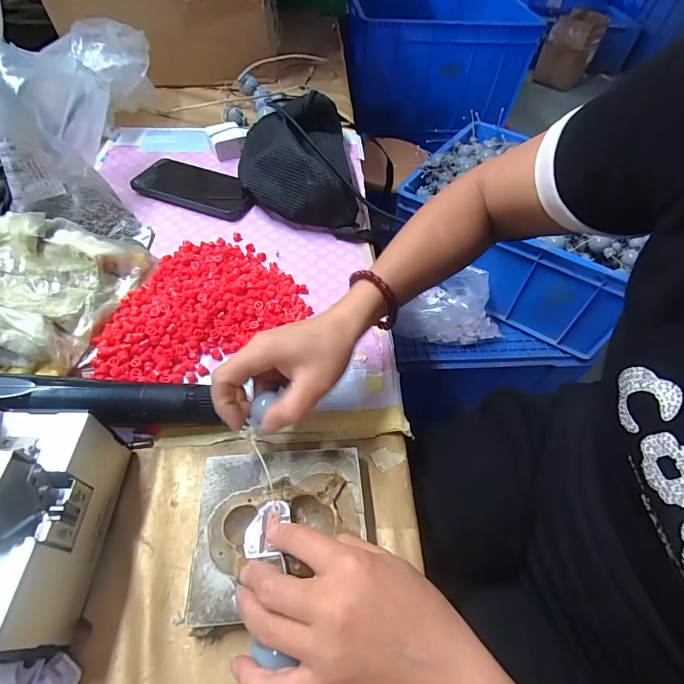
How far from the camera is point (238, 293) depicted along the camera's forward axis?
15.87 inches

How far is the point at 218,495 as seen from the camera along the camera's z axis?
0.932 feet

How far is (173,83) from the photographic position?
0.854 meters

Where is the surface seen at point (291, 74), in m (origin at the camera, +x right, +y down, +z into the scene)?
(-0.111, -0.588, 0.816)

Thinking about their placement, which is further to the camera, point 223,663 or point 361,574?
point 223,663

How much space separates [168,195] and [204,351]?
284 mm

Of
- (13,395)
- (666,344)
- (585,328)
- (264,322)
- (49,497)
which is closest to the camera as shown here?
(666,344)

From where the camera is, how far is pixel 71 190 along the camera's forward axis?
501 millimetres

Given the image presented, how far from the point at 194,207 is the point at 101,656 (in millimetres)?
474

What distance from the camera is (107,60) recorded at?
2.073ft

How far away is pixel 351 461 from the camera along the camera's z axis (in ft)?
0.985

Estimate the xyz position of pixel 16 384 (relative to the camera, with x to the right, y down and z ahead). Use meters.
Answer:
(-0.246, 0.031, 0.293)

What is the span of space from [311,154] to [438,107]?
110.3cm

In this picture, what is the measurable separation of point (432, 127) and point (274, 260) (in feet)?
3.912

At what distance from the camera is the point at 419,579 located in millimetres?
215

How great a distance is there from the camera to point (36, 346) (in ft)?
1.101

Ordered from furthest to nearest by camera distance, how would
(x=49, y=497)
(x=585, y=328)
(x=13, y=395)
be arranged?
1. (x=585, y=328)
2. (x=13, y=395)
3. (x=49, y=497)

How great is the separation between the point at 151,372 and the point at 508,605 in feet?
1.268

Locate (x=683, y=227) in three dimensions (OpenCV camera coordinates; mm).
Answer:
(162, -55, 180)

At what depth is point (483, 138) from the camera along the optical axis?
102.8 cm

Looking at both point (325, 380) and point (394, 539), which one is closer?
point (325, 380)

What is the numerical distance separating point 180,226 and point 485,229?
1.281 ft

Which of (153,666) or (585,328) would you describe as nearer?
(153,666)
